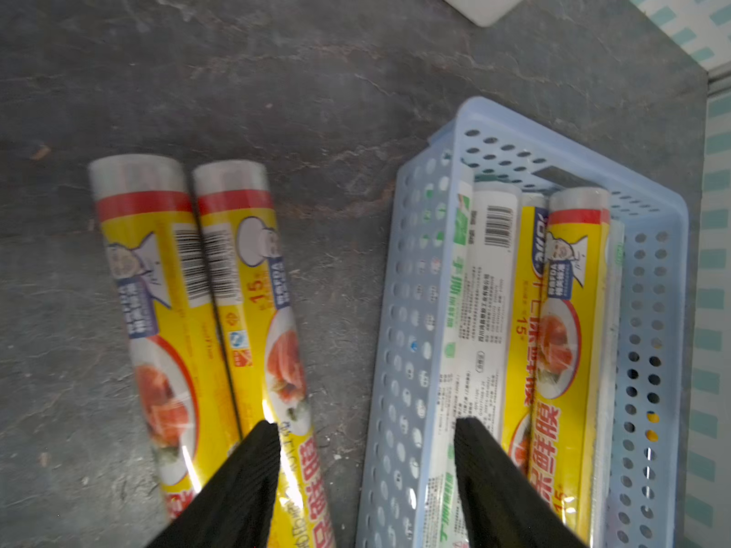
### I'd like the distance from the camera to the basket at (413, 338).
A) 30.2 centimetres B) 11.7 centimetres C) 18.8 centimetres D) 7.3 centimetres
C) 18.8 centimetres

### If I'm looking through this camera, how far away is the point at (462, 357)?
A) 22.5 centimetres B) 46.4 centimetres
A) 22.5 centimetres

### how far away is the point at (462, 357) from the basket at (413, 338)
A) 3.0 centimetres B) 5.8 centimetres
B) 5.8 centimetres

